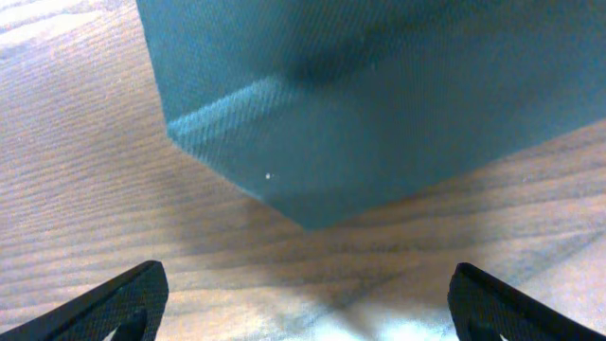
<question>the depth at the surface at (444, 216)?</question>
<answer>approximately 12.5 cm</answer>
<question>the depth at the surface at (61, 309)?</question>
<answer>approximately 6.5 cm</answer>
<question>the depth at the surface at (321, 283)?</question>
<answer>approximately 13.3 cm</answer>
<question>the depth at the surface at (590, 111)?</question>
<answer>approximately 10.3 cm</answer>
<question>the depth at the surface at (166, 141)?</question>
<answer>approximately 16.2 cm</answer>
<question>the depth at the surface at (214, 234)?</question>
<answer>approximately 14.8 cm</answer>
